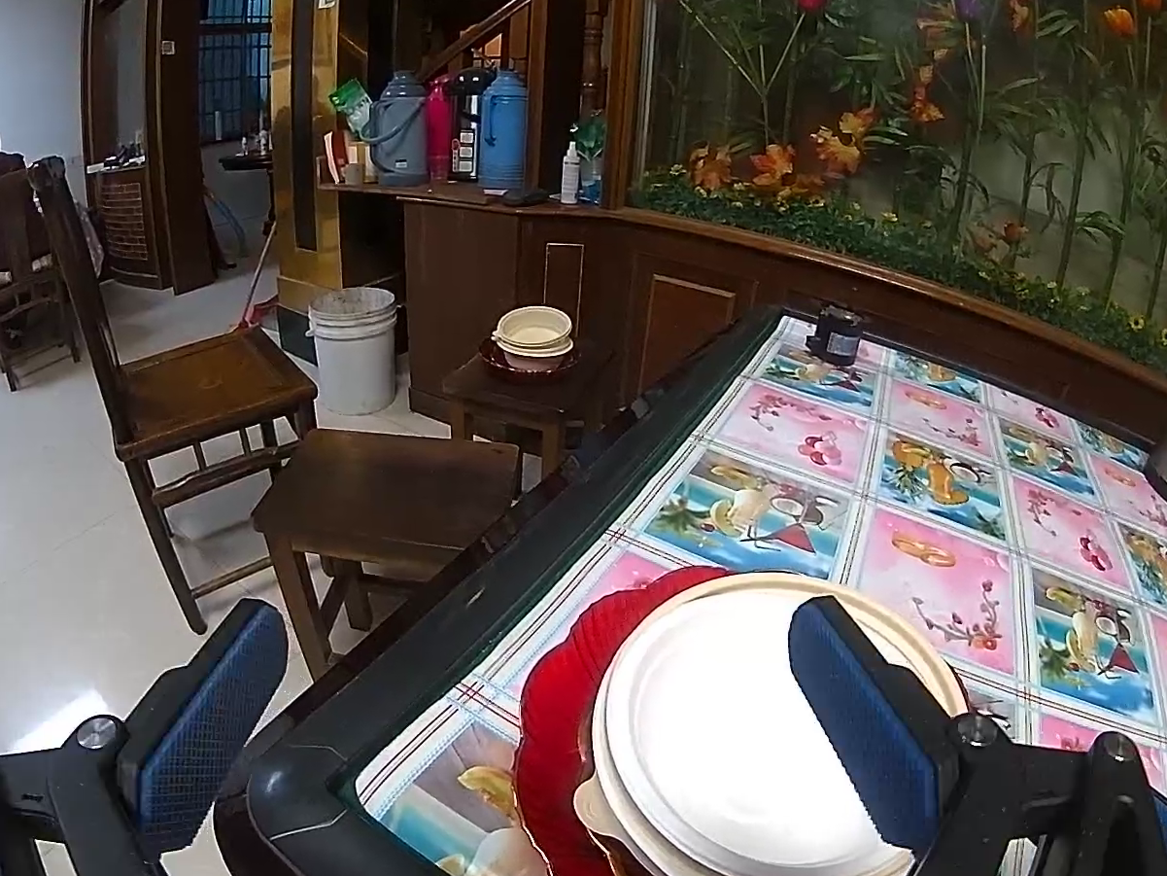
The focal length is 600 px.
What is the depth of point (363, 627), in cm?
113.1
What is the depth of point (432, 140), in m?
1.794
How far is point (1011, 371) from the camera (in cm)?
108.8
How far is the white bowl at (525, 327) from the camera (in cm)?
120.8
